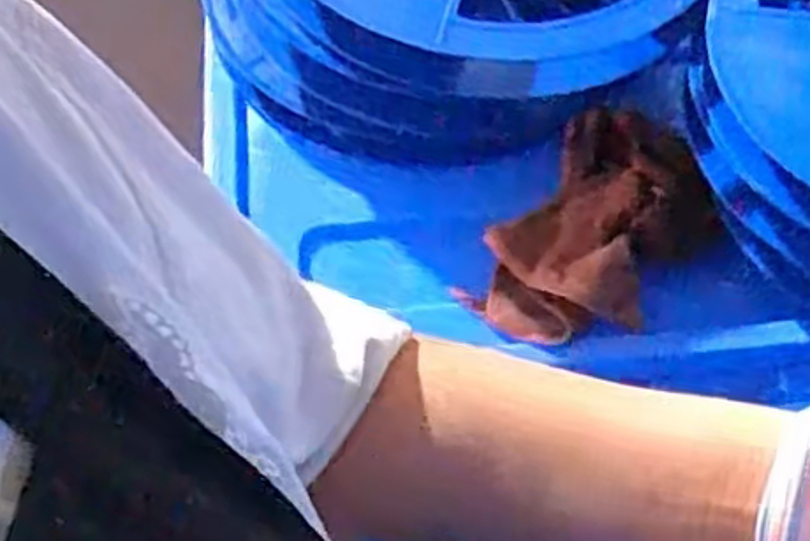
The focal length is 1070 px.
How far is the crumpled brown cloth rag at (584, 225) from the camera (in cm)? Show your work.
Edge pixels: (675, 133), (508, 342)
Real span ≈ 18.3 cm
Apparent span = √((675 − 508)² + (342 − 133)²) = 268 px
Depth = focal length × real span / apparent span = 1070 × 18.3 / 268 = 73.1 cm
